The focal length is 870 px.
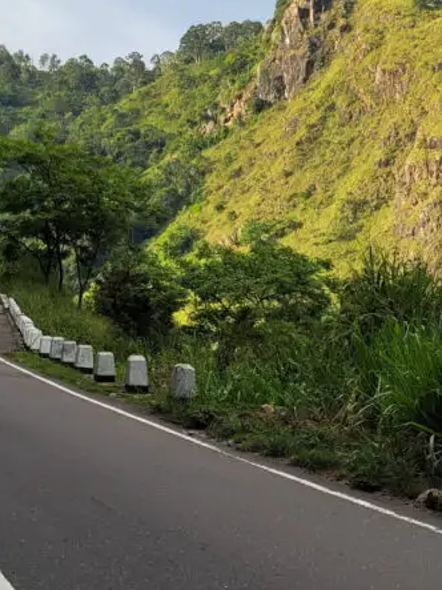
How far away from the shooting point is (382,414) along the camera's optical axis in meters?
8.71

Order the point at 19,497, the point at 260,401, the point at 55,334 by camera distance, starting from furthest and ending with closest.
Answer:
the point at 55,334 > the point at 260,401 > the point at 19,497

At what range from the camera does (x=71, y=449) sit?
390 inches

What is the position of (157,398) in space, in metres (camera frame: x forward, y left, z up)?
(13.30, 0.92, -1.53)

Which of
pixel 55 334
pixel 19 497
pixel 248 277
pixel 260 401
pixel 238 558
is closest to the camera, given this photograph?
pixel 238 558

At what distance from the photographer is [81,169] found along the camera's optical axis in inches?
1622

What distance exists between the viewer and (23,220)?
42264 millimetres

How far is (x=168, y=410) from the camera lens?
12657 mm

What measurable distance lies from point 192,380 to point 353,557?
7.10 m

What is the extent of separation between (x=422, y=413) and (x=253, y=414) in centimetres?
341

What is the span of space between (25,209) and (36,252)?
6274mm

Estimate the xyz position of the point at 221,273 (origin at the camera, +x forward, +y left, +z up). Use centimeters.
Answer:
(2132, -4, 53)

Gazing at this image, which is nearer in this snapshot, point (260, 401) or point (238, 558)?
point (238, 558)

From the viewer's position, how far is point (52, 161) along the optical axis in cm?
4128

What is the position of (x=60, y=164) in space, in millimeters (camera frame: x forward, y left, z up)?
(41288, 7440, 6147)

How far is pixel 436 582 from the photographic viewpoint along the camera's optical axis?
5.36m

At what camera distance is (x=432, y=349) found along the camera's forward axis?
27.9 ft

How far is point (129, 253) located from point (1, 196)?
996 centimetres

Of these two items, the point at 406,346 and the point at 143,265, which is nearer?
the point at 406,346

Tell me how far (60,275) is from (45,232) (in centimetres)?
289

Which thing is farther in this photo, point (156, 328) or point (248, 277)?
point (156, 328)

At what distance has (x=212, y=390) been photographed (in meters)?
12.8

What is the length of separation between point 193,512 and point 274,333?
28.2 ft
